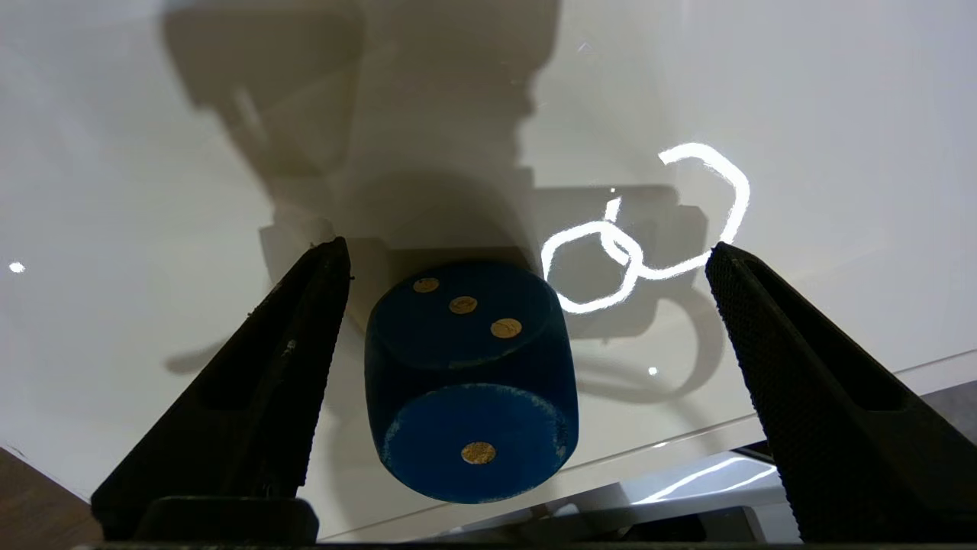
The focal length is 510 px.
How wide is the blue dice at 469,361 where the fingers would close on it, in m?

Around 0.052 m.

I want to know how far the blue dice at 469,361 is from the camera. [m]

Around 0.117 m.

